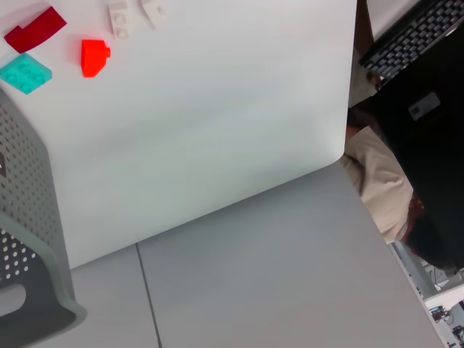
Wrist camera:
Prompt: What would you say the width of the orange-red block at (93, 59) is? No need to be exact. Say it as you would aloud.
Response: one inch

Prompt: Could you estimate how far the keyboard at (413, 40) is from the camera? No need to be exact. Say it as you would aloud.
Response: thirty-two inches

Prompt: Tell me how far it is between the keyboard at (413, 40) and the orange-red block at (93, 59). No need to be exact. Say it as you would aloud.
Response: twenty-six inches

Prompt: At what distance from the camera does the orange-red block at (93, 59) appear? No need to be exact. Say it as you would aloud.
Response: fifteen inches

